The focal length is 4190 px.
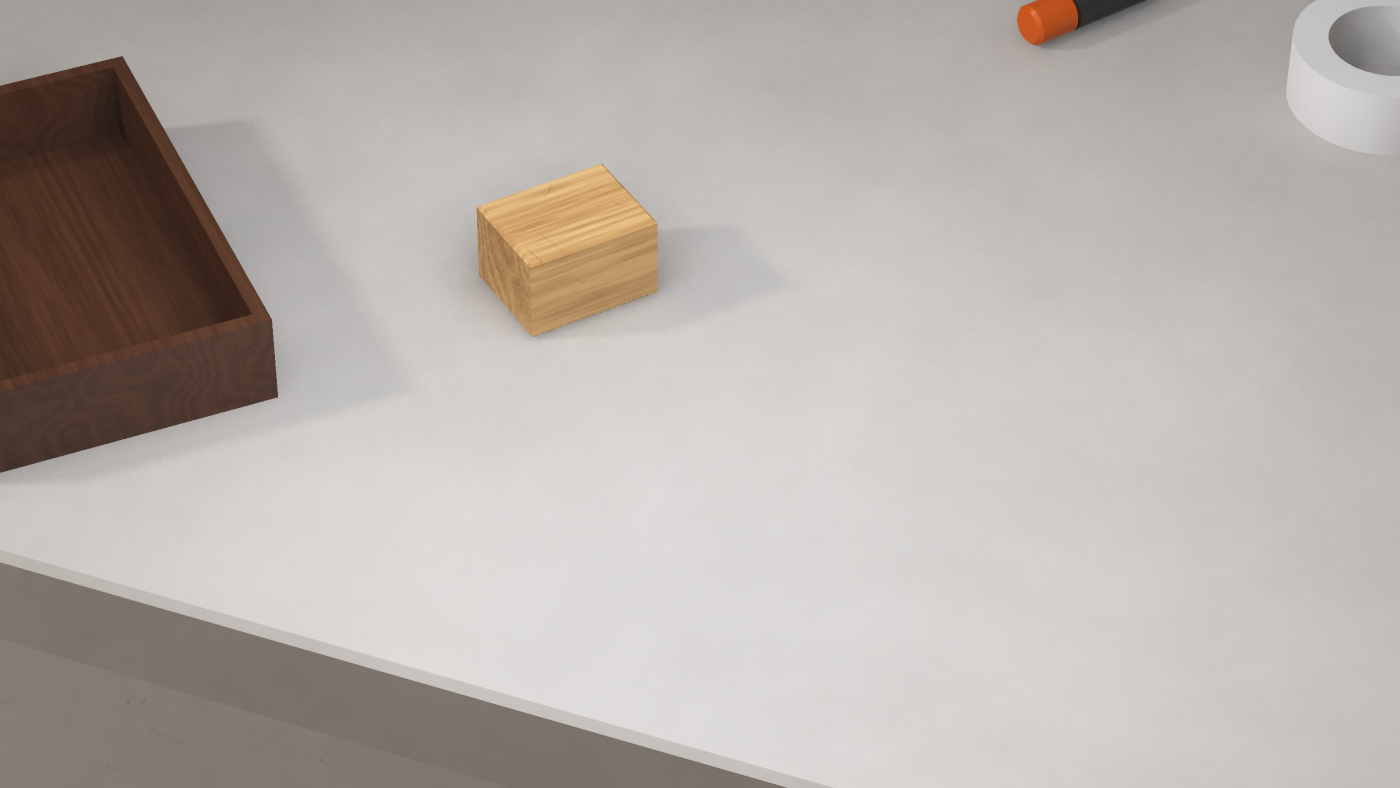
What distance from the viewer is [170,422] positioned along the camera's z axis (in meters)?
1.017

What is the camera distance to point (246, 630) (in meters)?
0.965

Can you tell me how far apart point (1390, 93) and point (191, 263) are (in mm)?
314

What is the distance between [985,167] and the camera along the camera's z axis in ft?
3.602

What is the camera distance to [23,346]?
103.6 cm

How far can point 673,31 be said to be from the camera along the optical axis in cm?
114.4

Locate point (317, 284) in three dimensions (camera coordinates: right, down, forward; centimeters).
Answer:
(-9.7, -2.8, 105.9)

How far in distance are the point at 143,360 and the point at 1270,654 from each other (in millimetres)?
275

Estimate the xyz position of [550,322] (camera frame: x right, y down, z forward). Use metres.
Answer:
(-0.037, -0.018, 1.043)

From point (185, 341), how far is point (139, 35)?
165 mm

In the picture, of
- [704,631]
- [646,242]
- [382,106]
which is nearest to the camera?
[704,631]

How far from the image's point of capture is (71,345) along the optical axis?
40.78 inches

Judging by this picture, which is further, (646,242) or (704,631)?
(646,242)

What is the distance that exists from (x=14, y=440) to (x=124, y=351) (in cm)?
3.4

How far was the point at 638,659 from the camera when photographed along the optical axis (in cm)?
95.6

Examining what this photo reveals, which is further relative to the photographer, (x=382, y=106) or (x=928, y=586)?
(x=382, y=106)

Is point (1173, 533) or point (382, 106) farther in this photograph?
point (382, 106)

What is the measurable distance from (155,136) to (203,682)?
0.520 feet

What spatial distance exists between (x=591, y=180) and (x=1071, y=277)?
12.4 cm

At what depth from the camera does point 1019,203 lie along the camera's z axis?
3.564ft

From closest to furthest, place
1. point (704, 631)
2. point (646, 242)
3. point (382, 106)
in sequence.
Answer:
point (704, 631)
point (646, 242)
point (382, 106)

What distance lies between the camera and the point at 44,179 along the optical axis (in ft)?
3.567

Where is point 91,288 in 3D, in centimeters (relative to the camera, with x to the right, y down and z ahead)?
(-15.3, -2.7, 105.3)
